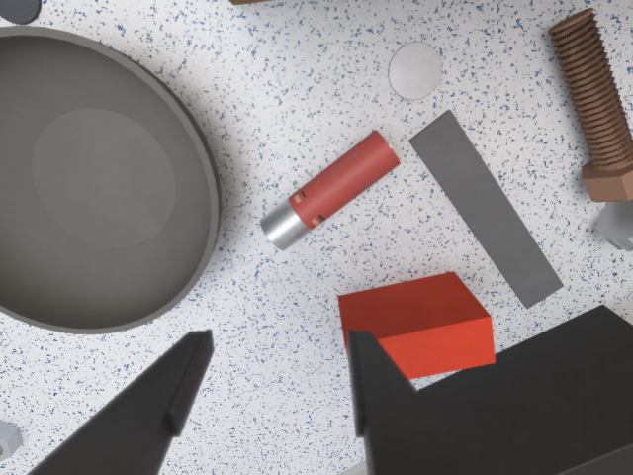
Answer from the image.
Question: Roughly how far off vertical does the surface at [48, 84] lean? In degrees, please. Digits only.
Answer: 52

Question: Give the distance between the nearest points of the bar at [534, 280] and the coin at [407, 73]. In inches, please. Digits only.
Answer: 0.4

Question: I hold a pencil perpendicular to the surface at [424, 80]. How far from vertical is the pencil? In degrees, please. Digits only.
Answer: 0

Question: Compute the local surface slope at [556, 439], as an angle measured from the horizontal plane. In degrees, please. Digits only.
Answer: 90

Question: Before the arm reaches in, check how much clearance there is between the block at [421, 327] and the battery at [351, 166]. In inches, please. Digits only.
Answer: 1.5

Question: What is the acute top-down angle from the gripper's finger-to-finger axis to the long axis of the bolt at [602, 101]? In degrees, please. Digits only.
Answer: 60

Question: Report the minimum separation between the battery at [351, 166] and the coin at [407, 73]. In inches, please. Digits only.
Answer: 0.7

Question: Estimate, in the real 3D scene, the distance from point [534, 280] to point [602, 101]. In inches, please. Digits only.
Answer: 3.4

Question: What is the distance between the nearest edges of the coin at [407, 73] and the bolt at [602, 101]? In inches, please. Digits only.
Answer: 1.6

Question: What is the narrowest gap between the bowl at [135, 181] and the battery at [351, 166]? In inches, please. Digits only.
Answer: 0.7

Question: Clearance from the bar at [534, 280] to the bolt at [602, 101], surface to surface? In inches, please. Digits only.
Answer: 1.1

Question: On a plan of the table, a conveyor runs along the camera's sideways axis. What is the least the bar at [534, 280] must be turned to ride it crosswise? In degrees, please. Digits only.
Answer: 35

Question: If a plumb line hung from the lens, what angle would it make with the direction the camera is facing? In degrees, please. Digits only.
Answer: 20

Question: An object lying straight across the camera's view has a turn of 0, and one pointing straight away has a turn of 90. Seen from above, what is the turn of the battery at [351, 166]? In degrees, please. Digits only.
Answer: 38

